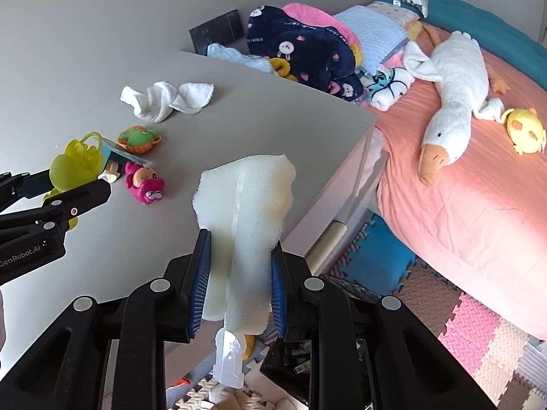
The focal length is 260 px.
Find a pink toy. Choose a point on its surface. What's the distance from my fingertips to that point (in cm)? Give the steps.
Where the fingertips would meet: at (240, 243), depth ~ 12.9 cm
Pink toy: at (143, 182), depth ~ 27.0 cm
Forward = object depth - fingertip depth = 27.0 - 12.9 = 14.1 cm
Right of the fingertips ~ -10.5 cm
Down from the fingertips ~ -2.5 cm
Total distance = sqrt(forward**2 + right**2 + down**2) = sqrt(14.1**2 + (-10.5)**2 + (-2.5)**2) = 17.8 cm
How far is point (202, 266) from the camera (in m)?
0.091
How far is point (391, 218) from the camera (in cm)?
76.1
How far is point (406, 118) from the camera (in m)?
0.641
